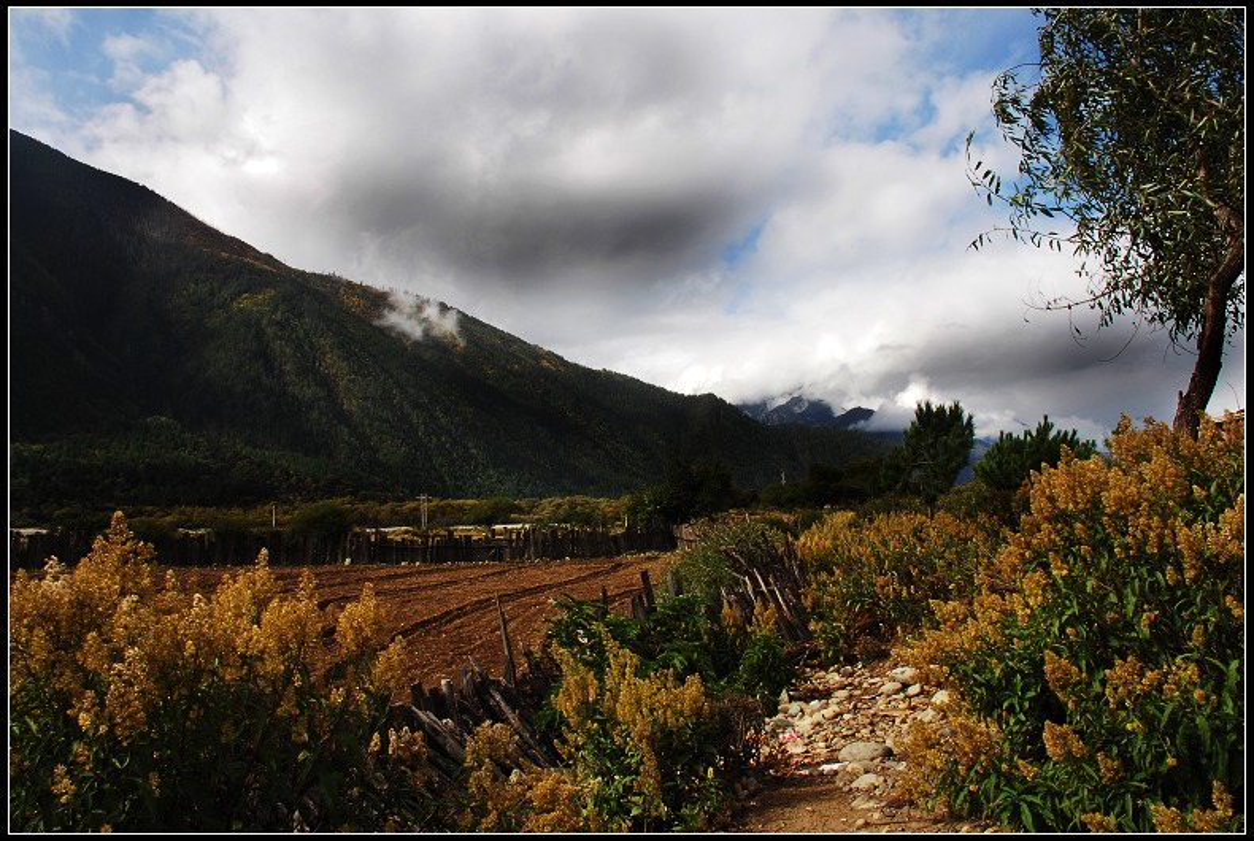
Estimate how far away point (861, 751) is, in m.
4.930
